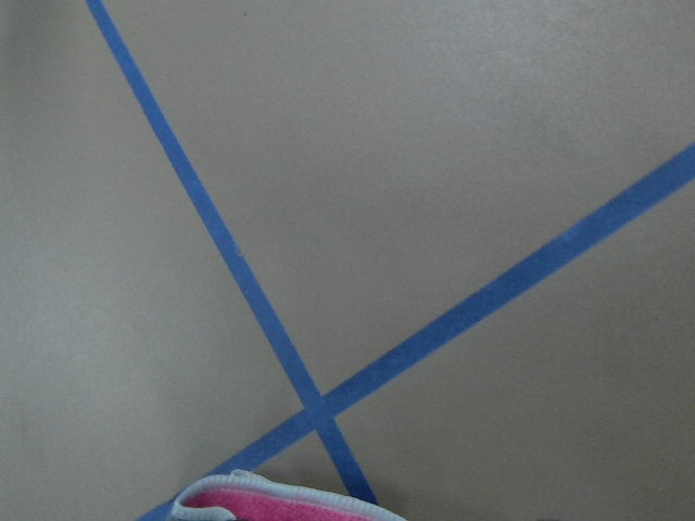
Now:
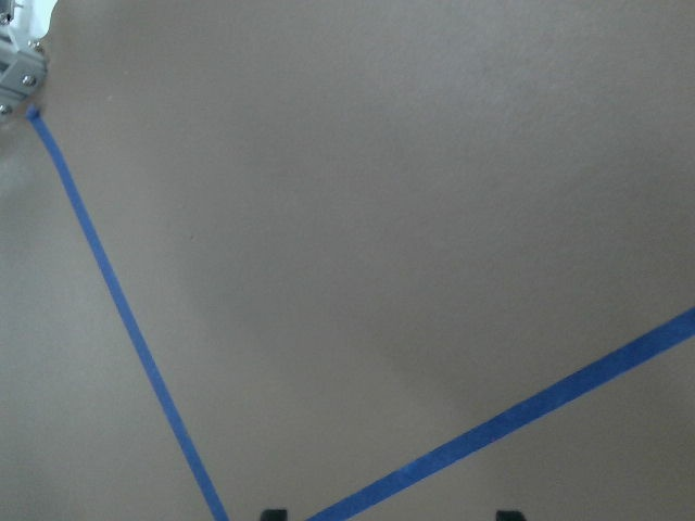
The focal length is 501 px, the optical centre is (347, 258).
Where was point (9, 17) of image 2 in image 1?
out of view
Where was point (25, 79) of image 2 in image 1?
out of view
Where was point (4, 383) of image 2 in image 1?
[54, 193]
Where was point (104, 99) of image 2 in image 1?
out of view
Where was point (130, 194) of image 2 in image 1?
out of view
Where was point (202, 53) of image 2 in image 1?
out of view
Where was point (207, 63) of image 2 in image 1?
out of view
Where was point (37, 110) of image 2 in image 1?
out of view
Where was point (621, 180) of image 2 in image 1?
out of view
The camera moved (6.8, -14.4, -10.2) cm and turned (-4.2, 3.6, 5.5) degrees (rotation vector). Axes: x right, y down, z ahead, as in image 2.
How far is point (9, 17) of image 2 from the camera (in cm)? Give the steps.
Match in image 1: out of view, so can't triangulate
Estimated depth ≈ 37.2 cm
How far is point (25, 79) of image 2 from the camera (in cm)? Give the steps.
Match in image 1: out of view, so can't triangulate
Estimated depth ≈ 37.7 cm
